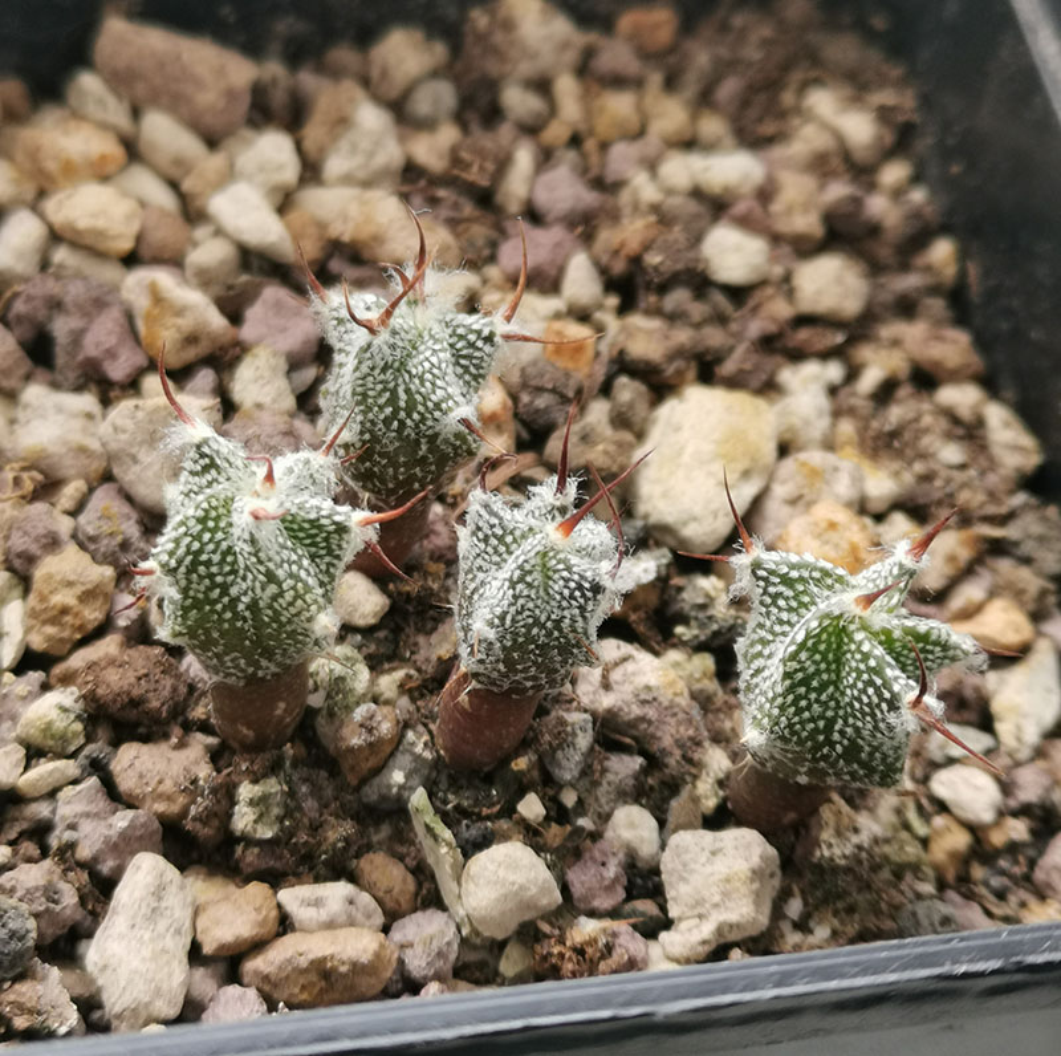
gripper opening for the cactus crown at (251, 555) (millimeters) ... 12
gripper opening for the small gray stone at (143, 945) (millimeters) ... 6
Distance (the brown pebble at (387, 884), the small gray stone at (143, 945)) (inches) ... 0.6
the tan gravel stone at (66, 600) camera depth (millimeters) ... 109
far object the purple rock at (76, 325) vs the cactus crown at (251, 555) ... purple rock
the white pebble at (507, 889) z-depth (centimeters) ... 9.9
